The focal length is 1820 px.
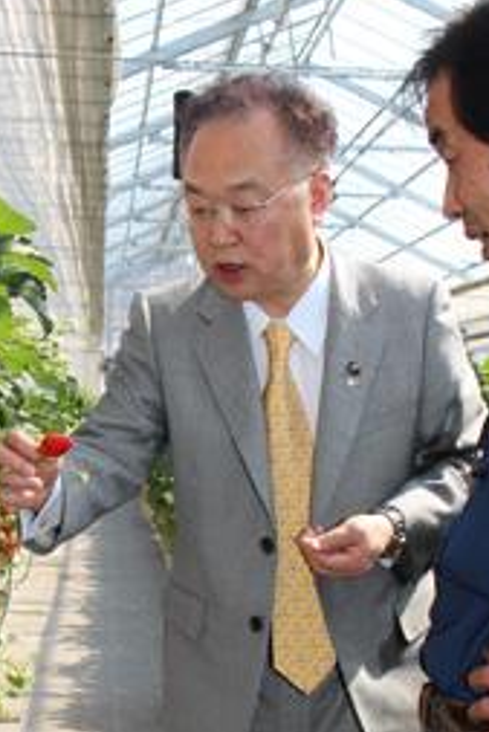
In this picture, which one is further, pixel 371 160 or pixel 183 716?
pixel 371 160

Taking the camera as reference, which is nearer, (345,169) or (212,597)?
(212,597)

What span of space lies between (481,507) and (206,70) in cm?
1652

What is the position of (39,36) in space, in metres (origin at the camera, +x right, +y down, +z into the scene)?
(-0.54, -0.86, 4.80)

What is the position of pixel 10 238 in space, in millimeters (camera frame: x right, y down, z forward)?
(-390, -212, 3039)

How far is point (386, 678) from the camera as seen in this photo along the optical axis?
241 cm

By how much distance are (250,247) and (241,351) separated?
20cm

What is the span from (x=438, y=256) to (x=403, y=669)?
72.4 feet

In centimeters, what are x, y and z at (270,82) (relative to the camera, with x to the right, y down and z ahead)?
(3, -36, 236)

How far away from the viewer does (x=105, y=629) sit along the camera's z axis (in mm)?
8418

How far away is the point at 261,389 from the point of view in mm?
2495

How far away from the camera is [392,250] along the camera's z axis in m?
25.6

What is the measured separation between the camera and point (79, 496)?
8.05 feet

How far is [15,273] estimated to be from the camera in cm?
307

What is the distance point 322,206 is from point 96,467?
1.55ft

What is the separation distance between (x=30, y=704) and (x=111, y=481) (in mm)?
4157

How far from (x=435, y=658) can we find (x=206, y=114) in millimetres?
820

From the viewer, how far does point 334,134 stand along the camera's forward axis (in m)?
2.41

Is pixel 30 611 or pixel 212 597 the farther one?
pixel 30 611

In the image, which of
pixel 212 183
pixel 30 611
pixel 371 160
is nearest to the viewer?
pixel 212 183

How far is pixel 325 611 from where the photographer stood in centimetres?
240

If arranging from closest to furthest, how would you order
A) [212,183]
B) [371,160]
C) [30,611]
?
[212,183] → [30,611] → [371,160]

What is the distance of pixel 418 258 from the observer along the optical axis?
24.9 metres
